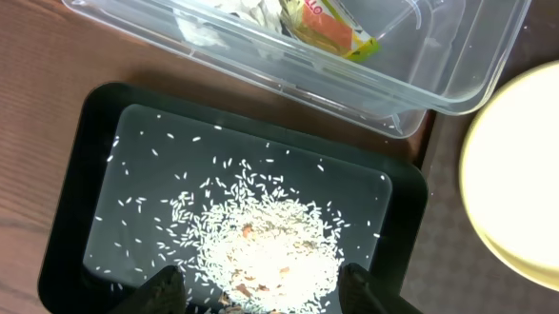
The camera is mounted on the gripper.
1. Is the gripper pointing at the yellow-and-orange wrapper located at (332, 24) tightly enough, meaning within 4 cm?
no
2. How far left or right of the fingertips is the black tray located at (86, 191) in cm? Reply in plain English.
About 14.5 cm left, I think.
3. What forward advance puts the fingertips level with the black tray located at (86, 191) in cm? Reply in plain English.
It's 15.6 cm.
